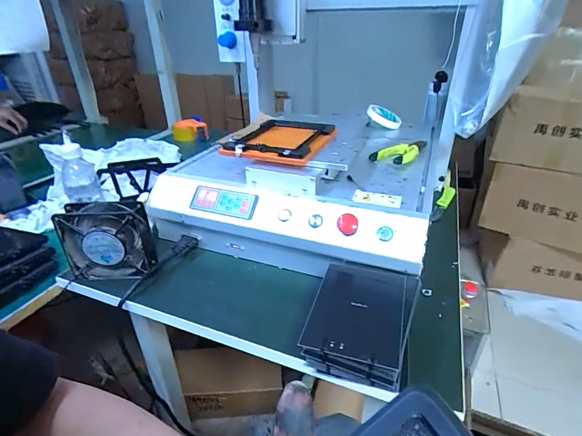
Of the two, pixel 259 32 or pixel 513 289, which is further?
pixel 513 289

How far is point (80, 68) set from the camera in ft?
4.688

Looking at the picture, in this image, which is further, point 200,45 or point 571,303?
point 571,303

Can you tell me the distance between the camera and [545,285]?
149.2 centimetres

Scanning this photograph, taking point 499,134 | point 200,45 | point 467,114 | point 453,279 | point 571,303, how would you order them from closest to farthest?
point 453,279 → point 467,114 → point 200,45 → point 499,134 → point 571,303

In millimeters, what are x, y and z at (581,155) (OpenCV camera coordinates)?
(1043, -226, 1223)

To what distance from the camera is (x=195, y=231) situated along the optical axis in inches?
23.11

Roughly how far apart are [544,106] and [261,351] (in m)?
1.267

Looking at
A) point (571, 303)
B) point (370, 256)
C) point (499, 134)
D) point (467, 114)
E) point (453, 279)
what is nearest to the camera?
point (370, 256)

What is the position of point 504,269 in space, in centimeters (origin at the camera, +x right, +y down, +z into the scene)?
(95.9, 23.3, 153.4)

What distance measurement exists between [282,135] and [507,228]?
3.977 ft

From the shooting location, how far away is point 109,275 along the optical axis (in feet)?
1.796

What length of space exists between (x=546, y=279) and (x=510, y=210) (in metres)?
0.362

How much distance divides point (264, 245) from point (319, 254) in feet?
0.316

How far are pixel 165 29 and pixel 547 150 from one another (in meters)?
1.420

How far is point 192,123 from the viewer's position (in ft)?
4.054

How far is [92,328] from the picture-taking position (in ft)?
2.166

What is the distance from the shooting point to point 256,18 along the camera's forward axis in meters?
0.659

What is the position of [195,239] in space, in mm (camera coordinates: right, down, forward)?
(-167, 37, 596)

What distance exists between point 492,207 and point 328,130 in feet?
3.667

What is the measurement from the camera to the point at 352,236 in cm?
47.2

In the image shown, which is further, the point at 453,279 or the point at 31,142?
the point at 31,142

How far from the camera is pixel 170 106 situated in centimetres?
130.8
